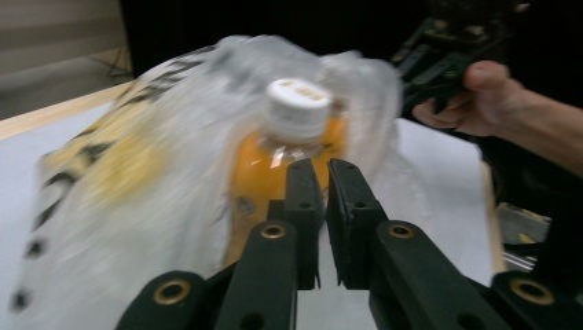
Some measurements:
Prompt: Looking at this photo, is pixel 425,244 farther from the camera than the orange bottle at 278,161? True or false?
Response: False

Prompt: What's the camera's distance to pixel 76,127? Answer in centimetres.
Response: About 34.9 cm

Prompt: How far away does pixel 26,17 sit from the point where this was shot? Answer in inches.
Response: About 48.2 in

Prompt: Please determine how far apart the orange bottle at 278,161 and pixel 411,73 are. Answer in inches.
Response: About 6.9 in

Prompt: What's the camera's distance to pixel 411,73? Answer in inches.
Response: About 9.6 in

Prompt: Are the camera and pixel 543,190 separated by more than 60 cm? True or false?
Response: False

